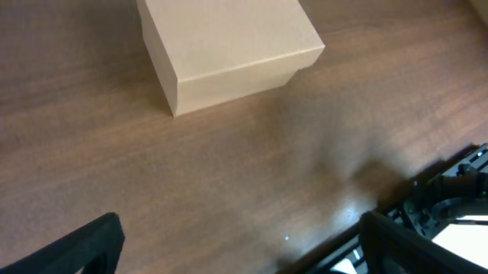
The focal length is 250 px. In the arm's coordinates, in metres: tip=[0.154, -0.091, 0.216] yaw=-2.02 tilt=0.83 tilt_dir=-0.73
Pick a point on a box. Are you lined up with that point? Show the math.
Box: pixel (231, 46)
Spot straight below the gripper: (187, 223)
Gap right in the picture ≈ 0.023 m
Gap up in the picture ≈ 0.190 m
Picture right, in the arm's axes = (cos(yaw), sin(yaw)) = (cos(-2.02), sin(-2.02)) = (-0.434, -0.901)
Picture up, in the arm's axes = (-sin(yaw), cos(yaw)) = (0.901, -0.434)
Move = gap right × picture right + gap up × picture up = 0.023 × (-0.434, -0.901) + 0.190 × (0.901, -0.434) = (0.161, -0.103) m
Goal = tip + move = (0.154, -0.091) + (0.161, -0.103) = (0.315, -0.194) m
Length of the move = √(0.161² + (-0.103)²) = 0.191 m
Lined up (within 0.02 m)? 0.191 ≥ 0.02, so no
